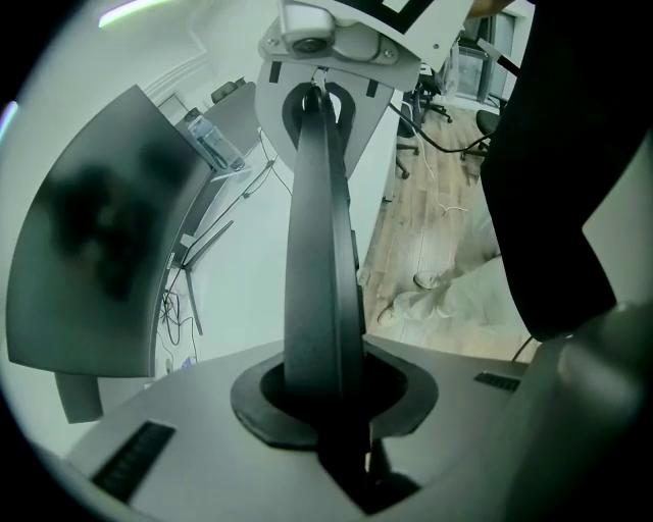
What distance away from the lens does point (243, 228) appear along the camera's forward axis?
0.392 meters

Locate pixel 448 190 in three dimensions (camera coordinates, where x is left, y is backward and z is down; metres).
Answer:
(-0.996, -1.018, -0.576)

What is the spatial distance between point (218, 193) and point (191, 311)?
44.1cm

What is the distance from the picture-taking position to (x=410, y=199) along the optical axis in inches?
42.83

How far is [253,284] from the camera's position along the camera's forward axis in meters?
0.319

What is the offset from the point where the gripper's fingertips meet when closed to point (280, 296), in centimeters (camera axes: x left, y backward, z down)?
(10.0, -17.9, 1.8)

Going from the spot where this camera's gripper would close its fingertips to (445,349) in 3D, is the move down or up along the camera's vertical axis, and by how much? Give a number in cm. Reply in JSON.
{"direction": "down", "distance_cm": 48.4}

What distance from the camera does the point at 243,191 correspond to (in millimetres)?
459

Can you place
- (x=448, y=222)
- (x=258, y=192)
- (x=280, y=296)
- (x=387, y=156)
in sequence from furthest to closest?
(x=448, y=222) > (x=258, y=192) > (x=387, y=156) > (x=280, y=296)

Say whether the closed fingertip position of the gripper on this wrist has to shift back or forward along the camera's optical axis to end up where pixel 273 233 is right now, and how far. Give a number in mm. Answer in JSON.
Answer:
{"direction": "forward", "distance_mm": 239}

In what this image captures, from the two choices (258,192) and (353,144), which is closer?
(353,144)

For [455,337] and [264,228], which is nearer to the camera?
[264,228]

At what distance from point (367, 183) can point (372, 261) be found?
0.765 meters

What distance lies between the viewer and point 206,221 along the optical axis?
465 millimetres

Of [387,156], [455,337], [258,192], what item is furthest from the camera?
[455,337]

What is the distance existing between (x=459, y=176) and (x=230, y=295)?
1.767m

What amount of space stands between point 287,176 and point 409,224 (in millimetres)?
943

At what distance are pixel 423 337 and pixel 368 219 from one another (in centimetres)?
89.1

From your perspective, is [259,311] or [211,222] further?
[211,222]

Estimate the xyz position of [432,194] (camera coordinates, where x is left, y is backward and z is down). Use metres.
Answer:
(-0.839, -1.048, -0.528)

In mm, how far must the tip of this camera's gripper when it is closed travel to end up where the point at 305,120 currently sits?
173

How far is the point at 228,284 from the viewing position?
34.3cm

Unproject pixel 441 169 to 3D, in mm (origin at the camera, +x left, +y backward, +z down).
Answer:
(-1026, -1090, -816)

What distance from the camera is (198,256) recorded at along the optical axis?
0.403 metres

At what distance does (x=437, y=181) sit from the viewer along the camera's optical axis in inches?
41.99

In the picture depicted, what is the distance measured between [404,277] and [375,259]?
0.224m

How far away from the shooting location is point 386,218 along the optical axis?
3.596 ft
